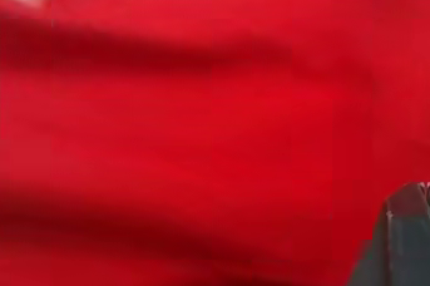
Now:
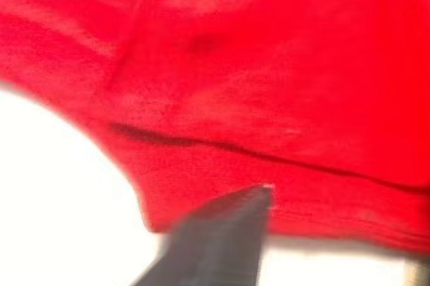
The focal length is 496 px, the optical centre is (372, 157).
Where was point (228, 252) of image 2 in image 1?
on the gripper
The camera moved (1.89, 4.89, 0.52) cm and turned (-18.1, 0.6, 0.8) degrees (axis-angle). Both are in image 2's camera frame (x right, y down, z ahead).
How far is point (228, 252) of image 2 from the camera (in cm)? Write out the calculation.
In image 1: it moves with the camera, so can't triangulate
Estimated depth: about 7.3 cm
